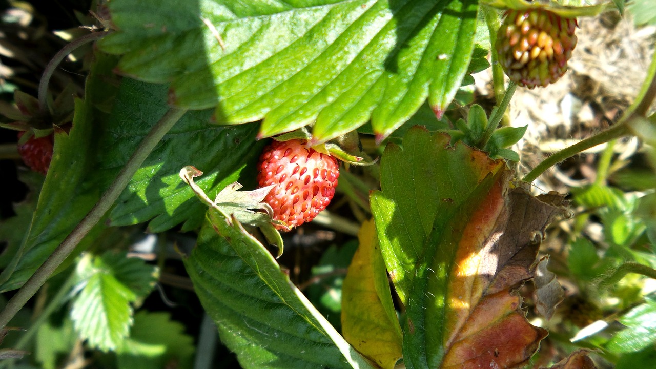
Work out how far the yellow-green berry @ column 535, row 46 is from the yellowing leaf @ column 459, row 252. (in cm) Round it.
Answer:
roughly 3 centimeters
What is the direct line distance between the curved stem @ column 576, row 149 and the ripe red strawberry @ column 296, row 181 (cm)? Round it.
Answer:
roughly 4 centimeters
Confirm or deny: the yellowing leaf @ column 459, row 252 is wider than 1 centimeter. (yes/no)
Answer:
yes
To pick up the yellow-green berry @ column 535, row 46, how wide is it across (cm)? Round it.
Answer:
roughly 1 centimeter
